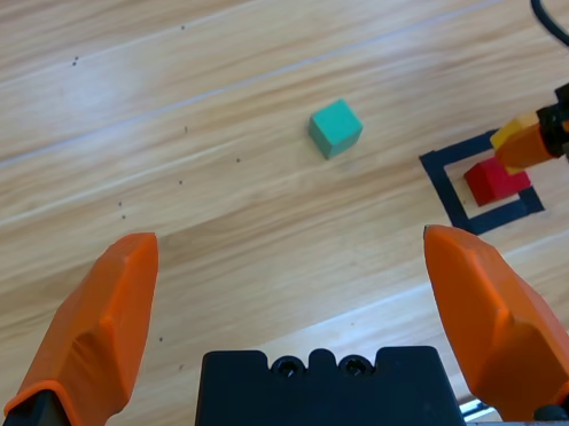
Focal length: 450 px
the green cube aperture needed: 5 cm
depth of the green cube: 46 cm
